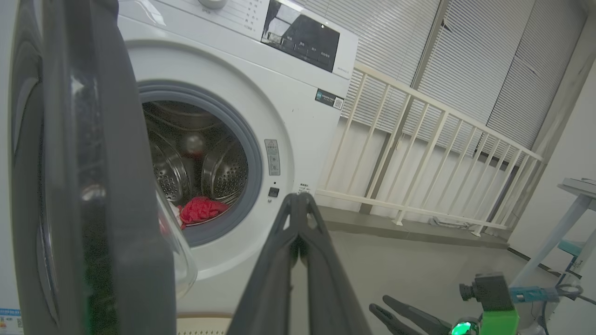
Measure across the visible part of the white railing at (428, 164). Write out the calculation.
True span ≈ 84.1 cm
Endpoints: (411, 212), (450, 107)
Span in the image = √((450 − 411)² + (212 − 107)²) = 112 px
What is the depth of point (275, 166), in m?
0.487
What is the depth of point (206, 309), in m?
0.510
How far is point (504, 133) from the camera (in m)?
2.012
